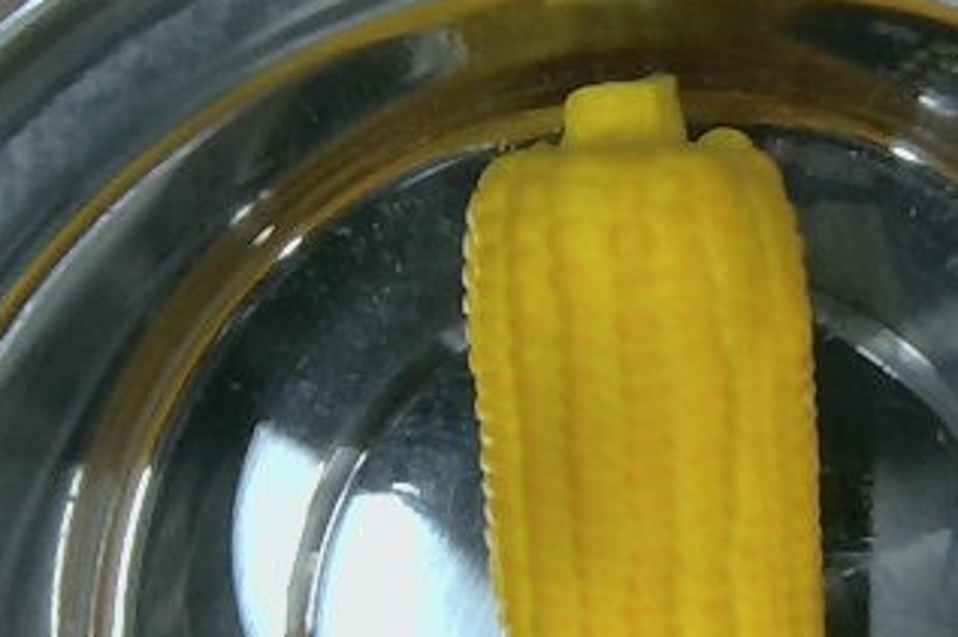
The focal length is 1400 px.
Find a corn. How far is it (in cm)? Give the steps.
Pixel: (636, 276)
Endpoints: (489, 542), (818, 518)
Apparent span = sqrt((818 - 489)**2 + (542 - 518)**2) = 330 px
Physical span ~ 4.7 cm
Distance = focal length * physical span / apparent span = 1400 * 4.7 / 330 = 19.9 cm
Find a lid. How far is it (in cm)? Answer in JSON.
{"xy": [77, 487], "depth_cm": 21.0}
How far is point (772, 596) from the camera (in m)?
0.20
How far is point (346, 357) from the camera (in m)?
0.24
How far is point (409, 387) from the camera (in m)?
0.25
